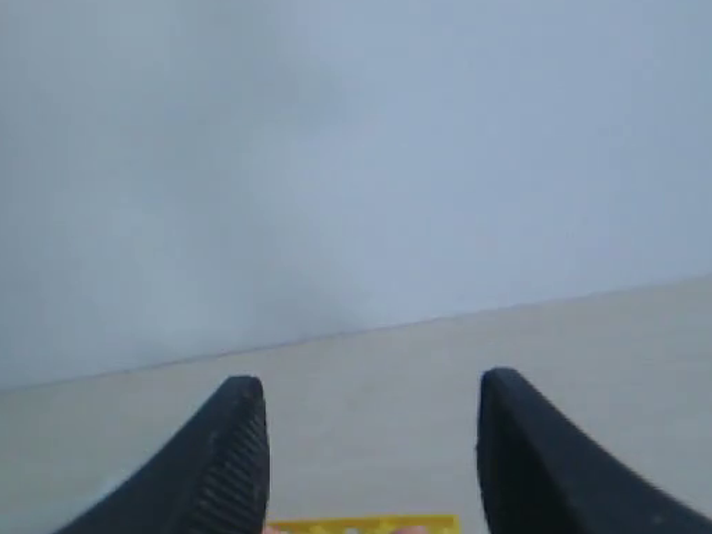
(1) Estimate depth: pixel (x=257, y=185).
Solution: Around 0.603 m.
(2) What's the distance to pixel (x=321, y=159) from the camera position?
Solution: Around 0.584 m.
(3) How far apart are pixel (x=47, y=394) and pixel (x=15, y=135) in real space, point to point?
Solution: Around 0.285 m.
(4) Could you work out the distance between pixel (x=257, y=185) and pixel (x=6, y=24)?
Solution: Around 0.234 m.
(5) pixel (x=195, y=455) vs pixel (x=6, y=24), which is further away
Solution: Pixel (x=6, y=24).
